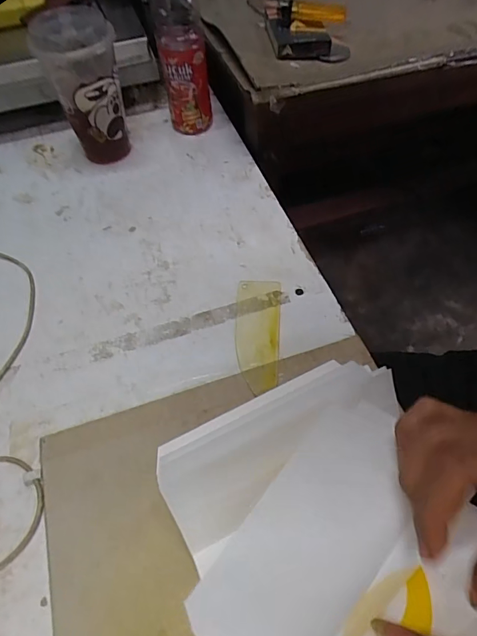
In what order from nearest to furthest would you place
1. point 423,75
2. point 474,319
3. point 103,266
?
point 103,266
point 423,75
point 474,319

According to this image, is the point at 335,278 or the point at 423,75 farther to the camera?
the point at 335,278

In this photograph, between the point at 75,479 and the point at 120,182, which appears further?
the point at 120,182

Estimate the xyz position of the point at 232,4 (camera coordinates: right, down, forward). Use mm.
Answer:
(-9, -484, 667)

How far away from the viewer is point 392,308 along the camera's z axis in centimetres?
125.0

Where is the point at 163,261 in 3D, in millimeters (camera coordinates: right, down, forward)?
(-78, -60, 452)

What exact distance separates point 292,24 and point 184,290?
0.374 meters

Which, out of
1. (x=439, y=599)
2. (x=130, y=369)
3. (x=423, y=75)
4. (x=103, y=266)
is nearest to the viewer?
(x=439, y=599)

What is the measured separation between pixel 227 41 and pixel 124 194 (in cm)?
23.5

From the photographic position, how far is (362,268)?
1.301 m

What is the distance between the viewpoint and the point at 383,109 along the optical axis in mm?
554

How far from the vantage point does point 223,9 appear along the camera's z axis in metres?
0.676

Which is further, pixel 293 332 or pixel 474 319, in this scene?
pixel 474 319

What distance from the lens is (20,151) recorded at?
587 mm

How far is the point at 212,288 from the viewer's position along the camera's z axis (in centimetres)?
42.8

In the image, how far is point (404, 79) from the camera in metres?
0.510

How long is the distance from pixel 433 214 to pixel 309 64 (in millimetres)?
1048

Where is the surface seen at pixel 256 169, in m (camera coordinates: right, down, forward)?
(0.022, -0.186, 0.539)

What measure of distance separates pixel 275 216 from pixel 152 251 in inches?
5.64

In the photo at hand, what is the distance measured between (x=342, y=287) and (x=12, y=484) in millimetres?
1071

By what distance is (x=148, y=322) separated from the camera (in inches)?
16.04

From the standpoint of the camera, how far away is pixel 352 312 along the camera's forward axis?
1243mm

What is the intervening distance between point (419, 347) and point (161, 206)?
90.7 cm
